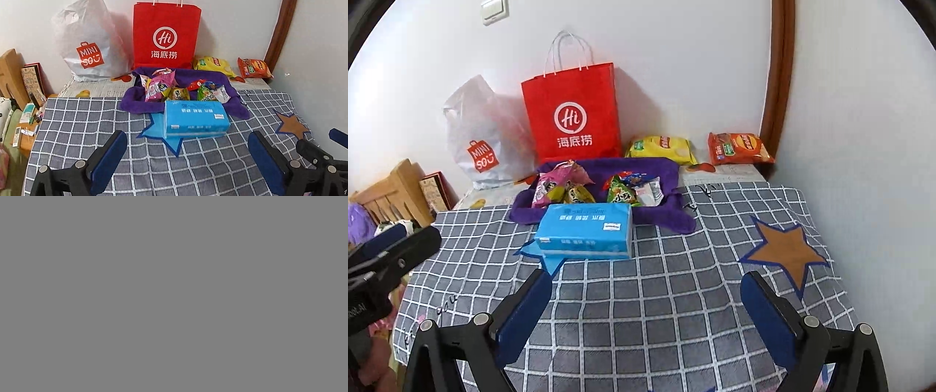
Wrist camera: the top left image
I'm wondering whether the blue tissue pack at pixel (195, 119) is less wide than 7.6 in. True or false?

True.

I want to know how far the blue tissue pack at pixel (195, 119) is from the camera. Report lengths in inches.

The blue tissue pack at pixel (195, 119) sits about 13.7 in away.

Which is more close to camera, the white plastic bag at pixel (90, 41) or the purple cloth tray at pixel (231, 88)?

The closer one is the white plastic bag.

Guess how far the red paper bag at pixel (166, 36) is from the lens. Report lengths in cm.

That's 50.5 cm.

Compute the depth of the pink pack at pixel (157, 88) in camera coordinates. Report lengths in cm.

Approximately 40.6 cm.

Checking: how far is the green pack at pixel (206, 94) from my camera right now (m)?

0.454 m, roughly.

